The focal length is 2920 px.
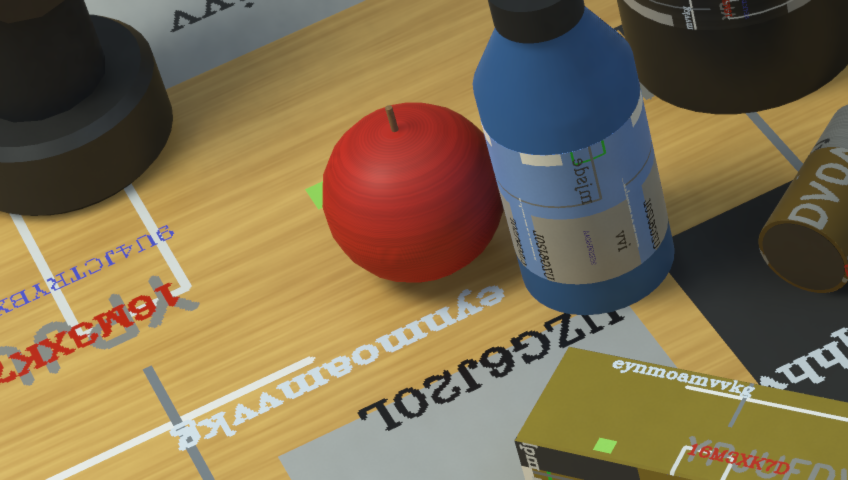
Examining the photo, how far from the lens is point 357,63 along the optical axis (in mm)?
1124

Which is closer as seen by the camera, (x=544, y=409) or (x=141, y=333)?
(x=544, y=409)

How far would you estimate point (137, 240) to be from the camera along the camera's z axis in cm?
107.6

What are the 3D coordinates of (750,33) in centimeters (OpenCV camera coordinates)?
(11.5, -7.3, 103.0)

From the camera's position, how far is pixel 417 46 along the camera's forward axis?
112.4 centimetres

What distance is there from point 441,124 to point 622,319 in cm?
9.1

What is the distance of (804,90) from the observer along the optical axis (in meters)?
1.053

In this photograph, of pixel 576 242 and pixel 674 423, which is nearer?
pixel 674 423

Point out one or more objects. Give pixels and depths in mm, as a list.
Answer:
- bottle [572, 156]: 948 mm

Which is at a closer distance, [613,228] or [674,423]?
[674,423]

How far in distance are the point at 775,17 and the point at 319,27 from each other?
203 millimetres

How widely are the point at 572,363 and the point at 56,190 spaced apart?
0.808 ft

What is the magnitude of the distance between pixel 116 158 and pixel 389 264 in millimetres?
139

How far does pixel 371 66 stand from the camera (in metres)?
1.121

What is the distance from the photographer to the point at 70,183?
1082mm

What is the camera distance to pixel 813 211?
0.963 metres

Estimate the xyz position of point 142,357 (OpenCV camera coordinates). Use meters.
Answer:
(-0.099, 0.041, 1.029)

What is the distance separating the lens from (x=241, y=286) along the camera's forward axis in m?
1.045
